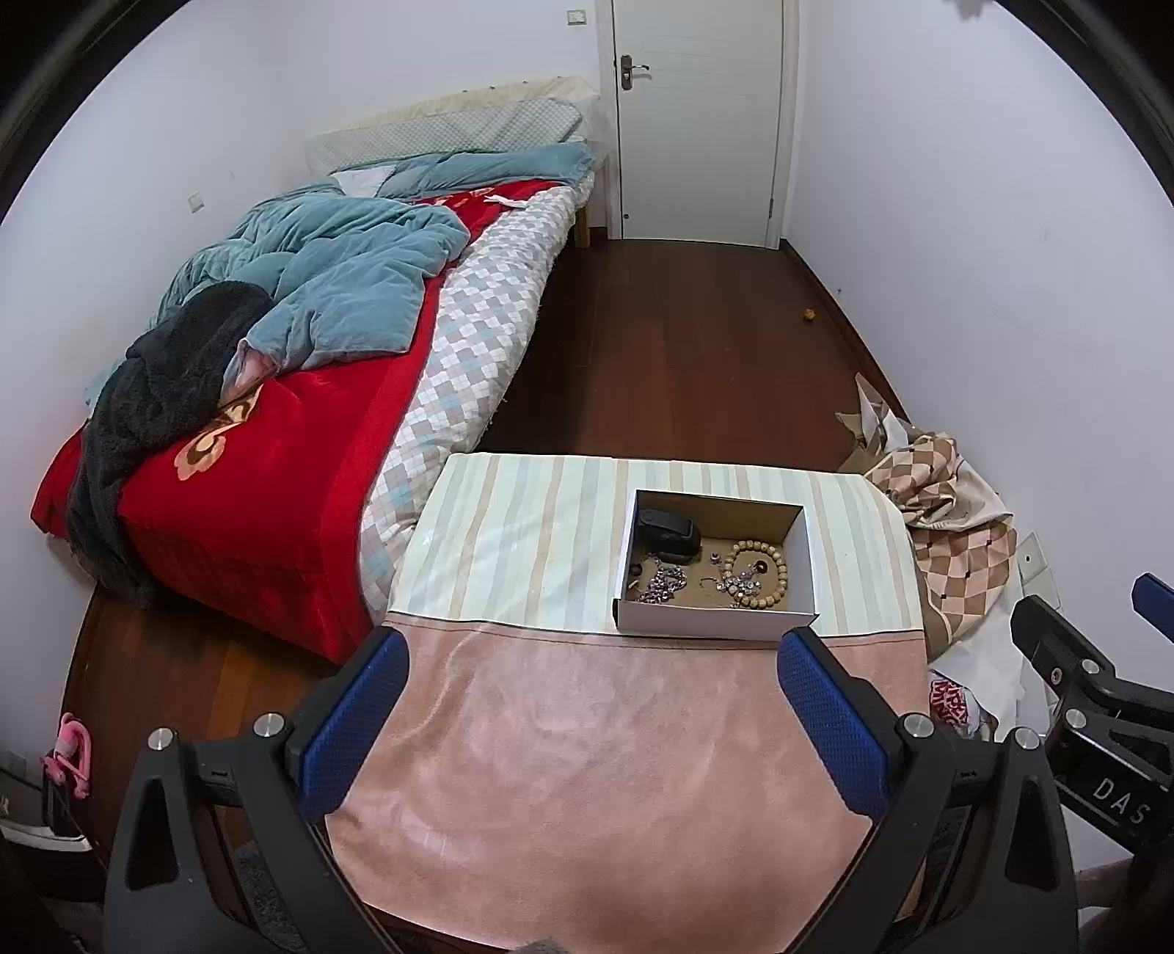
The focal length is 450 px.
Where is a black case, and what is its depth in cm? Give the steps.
Pixel: (666, 534)
Opposite edges: (635, 530), (700, 543)
Span in pixels = sqrt((700 - 635)^2 + (543 - 530)^2) = 66 px
Real span: about 6.7 cm
Depth = focal length * real span / span in pixels = 450 * 6.7 / 66 = 45.7 cm
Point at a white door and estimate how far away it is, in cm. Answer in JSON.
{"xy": [698, 118], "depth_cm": 152.1}
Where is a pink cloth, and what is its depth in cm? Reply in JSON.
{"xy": [588, 771], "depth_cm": 33.9}
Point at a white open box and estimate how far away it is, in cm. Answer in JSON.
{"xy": [712, 624], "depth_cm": 38.0}
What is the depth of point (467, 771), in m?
0.34
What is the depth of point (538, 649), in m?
0.41
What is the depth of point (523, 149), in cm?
158.9
